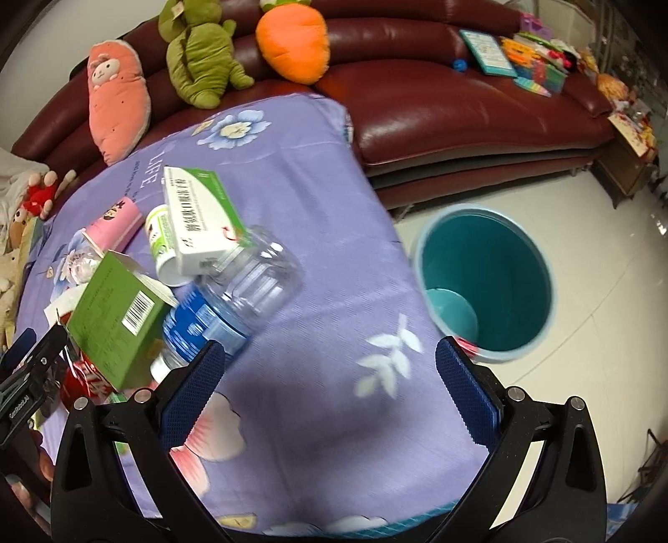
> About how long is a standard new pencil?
About 19 centimetres
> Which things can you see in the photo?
There are a plastic bottle, cardboard boxes, a pink cup, a red can, a bin, plush toys, a sofa and a floral cloth.
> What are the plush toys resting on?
The orange carrot-like toy and the green toy are on the dark red sofa.
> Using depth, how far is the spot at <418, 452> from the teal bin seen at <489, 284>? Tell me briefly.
About 384 mm.
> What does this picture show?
A gripper is held over a purple floral cloth with a pile of empty packaging on it, in a room with a dark red sofa.
